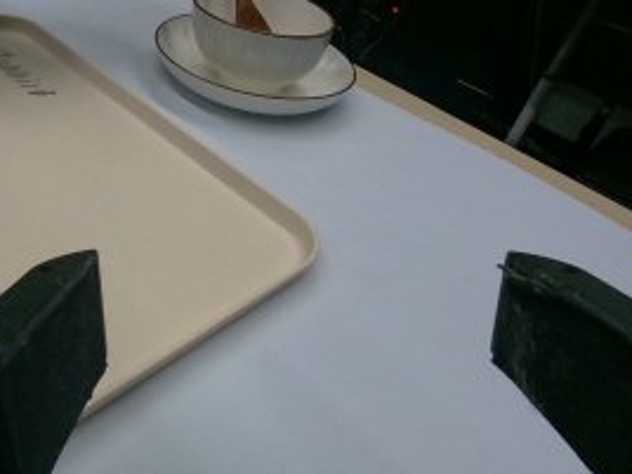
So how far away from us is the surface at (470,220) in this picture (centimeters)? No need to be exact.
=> The depth is 39 cm.
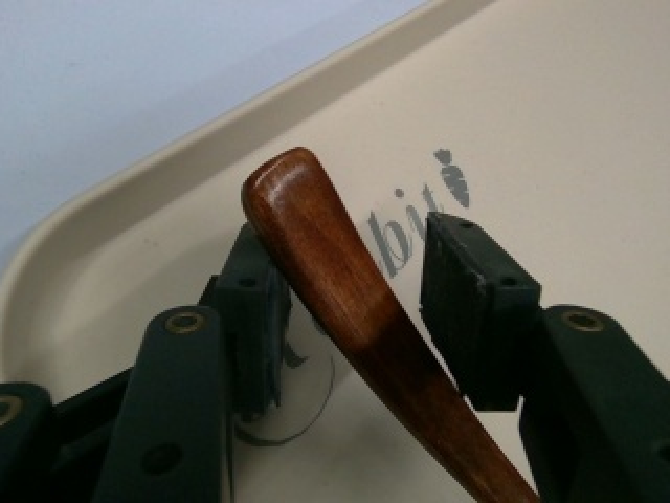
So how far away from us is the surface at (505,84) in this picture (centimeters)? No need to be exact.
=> The depth is 16 cm.
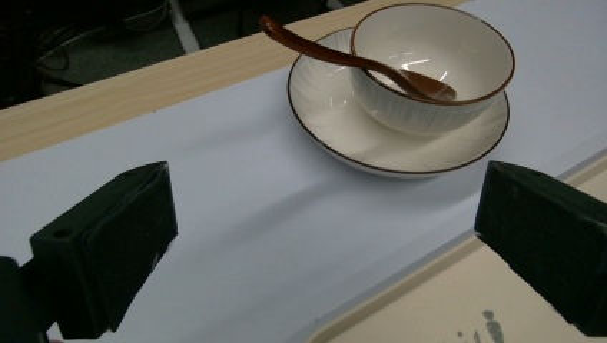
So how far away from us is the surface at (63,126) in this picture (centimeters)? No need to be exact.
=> The depth is 30 cm.
